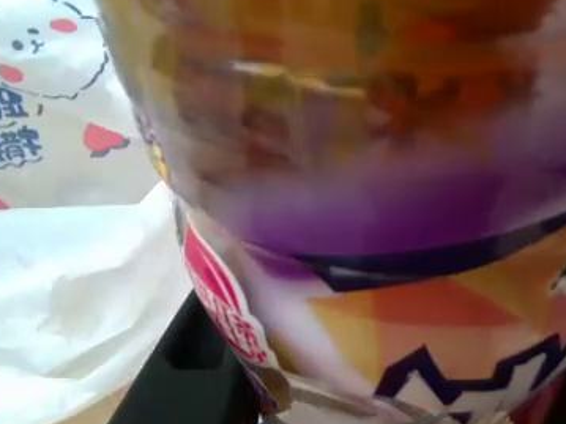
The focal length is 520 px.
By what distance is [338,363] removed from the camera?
66mm

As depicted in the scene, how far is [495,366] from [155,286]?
0.180 m

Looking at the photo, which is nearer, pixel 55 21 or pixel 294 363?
pixel 294 363

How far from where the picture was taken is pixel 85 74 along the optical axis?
0.346m

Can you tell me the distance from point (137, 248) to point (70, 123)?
0.736 feet

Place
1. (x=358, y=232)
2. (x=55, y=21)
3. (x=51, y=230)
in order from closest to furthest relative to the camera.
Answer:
1. (x=358, y=232)
2. (x=51, y=230)
3. (x=55, y=21)

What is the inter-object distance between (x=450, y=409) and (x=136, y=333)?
18.2 centimetres

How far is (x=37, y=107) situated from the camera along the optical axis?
37.8 cm

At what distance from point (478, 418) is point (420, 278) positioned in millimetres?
30

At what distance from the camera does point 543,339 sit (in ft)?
0.202

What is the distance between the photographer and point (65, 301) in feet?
0.609

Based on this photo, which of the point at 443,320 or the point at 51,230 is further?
the point at 51,230

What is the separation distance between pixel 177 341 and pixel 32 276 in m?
0.108

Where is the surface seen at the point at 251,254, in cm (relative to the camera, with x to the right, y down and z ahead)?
(-0.4, 0.5, 6.2)

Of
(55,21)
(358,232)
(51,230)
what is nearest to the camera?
(358,232)

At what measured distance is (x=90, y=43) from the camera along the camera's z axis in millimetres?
332

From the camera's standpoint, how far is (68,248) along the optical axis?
185 millimetres

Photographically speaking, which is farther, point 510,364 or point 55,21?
point 55,21

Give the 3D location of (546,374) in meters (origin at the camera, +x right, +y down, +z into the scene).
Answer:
(0.037, 0.023, 0.067)

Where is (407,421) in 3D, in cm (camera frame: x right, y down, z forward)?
(1.7, 3.0, 7.0)

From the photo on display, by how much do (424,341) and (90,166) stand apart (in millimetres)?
380

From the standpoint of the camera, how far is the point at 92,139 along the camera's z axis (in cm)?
39.7

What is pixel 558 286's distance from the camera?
0.057 meters
